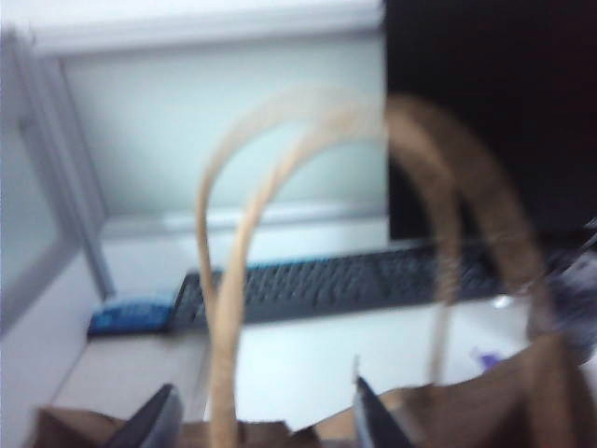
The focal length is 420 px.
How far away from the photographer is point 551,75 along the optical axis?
1.548 ft

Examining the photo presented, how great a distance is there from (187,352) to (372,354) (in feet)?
0.89

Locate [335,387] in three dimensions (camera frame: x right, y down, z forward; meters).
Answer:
(0.031, 0.175, 0.457)

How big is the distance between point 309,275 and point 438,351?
212 millimetres

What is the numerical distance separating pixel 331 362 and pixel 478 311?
0.21 metres

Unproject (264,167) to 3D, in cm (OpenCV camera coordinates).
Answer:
(-6.5, -9.0, 65.7)

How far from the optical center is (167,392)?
0.09 metres

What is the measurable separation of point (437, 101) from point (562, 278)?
0.23 metres

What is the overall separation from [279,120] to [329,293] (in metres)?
0.26

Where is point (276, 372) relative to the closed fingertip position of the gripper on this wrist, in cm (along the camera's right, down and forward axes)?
(-2.5, 13.0, 38.8)

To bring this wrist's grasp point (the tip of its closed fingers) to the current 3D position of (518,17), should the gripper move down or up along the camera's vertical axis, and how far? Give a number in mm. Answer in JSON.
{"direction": "up", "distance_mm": 254}

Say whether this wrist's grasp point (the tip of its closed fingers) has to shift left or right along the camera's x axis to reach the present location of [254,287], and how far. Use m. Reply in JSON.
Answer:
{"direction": "left", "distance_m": 0.066}

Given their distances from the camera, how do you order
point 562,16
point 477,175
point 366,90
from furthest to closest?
1. point 366,90
2. point 477,175
3. point 562,16

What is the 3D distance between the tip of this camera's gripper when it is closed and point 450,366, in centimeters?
42.8

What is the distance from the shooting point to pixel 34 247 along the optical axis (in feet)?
1.80

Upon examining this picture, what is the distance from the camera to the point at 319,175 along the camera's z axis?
0.67 metres

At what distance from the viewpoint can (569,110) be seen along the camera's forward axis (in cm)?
49.1

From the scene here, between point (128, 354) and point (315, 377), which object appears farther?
point (128, 354)

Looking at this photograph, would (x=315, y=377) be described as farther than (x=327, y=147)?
No

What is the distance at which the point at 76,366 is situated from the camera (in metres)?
0.60

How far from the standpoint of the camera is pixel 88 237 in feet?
2.16

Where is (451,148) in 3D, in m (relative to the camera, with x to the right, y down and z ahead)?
(0.173, -0.091, 0.505)

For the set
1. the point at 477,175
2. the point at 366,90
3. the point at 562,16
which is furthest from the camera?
the point at 366,90

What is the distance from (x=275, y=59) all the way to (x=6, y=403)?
52.7 cm

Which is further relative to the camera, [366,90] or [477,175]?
[366,90]

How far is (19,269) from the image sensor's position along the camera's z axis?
0.51 metres

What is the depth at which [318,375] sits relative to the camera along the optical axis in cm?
47.5
